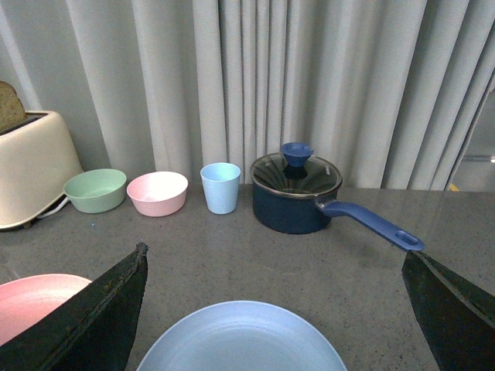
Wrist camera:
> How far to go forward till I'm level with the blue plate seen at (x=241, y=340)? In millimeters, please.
149 mm.
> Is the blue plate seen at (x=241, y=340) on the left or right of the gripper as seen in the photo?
Left, that's it.
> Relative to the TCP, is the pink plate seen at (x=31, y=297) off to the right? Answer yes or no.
no
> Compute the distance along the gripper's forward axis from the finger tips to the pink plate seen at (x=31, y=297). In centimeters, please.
19.7 cm or so.
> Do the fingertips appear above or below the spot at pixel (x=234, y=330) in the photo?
In the photo, the fingertips are above the spot at pixel (x=234, y=330).
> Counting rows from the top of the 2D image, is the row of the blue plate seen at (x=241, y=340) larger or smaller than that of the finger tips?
The row number is larger for the blue plate seen at (x=241, y=340).
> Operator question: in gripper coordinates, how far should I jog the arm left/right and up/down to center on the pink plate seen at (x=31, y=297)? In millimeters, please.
The gripper should go 291 mm to the left and 251 mm down.
